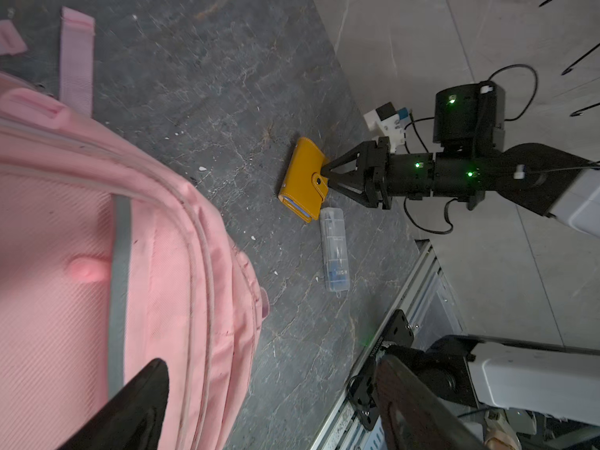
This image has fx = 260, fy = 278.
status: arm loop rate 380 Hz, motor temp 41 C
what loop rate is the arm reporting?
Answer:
The arm loop rate is 380 Hz.
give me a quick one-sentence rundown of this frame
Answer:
A wrist view of a large soft bag on a dark marbled surface, with a small snap-closure case, a clear plastic case and a second robot arm nearby.
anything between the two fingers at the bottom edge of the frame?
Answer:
No, those fingers are open and not gripping anything.
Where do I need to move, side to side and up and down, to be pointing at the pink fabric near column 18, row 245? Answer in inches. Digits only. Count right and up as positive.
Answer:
(-5.3, +0.6)
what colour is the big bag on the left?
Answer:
The bag is pink.
